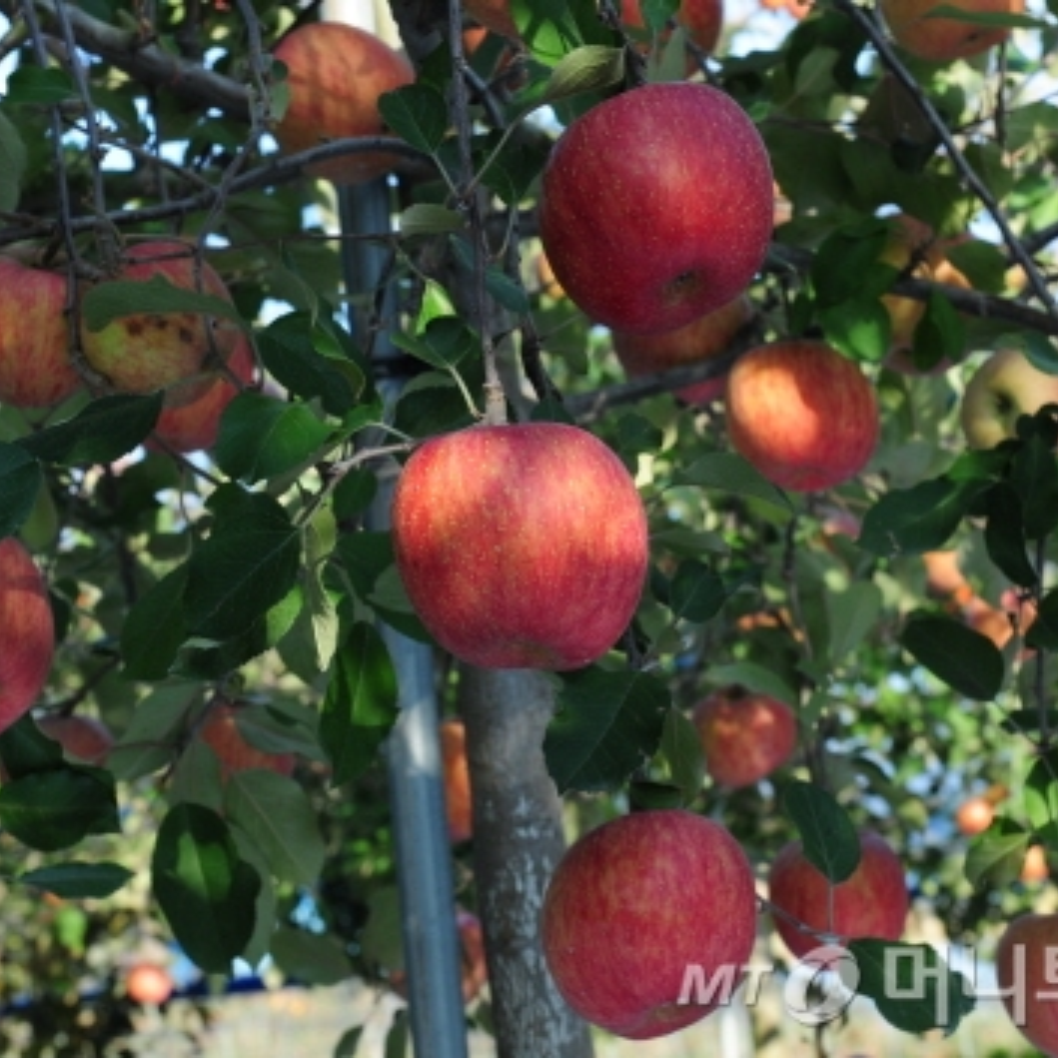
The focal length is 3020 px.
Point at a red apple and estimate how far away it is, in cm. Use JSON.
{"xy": [520, 543], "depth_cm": 105.7}
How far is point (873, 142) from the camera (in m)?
1.559
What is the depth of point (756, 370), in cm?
156.8
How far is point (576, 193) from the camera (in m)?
1.163
